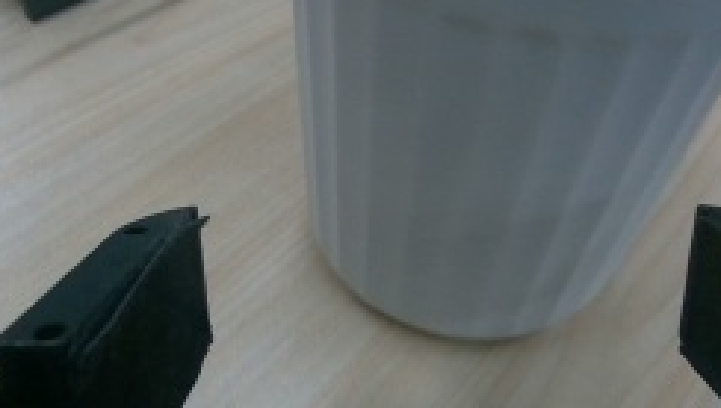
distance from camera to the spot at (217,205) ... 17.8 cm
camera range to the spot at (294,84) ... 21.5 cm
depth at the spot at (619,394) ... 14.4 cm
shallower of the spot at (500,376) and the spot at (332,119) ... The spot at (332,119)
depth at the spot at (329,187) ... 13.4 cm
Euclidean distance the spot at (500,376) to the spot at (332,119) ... 7.2 cm
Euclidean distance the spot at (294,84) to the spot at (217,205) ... 5.7 cm
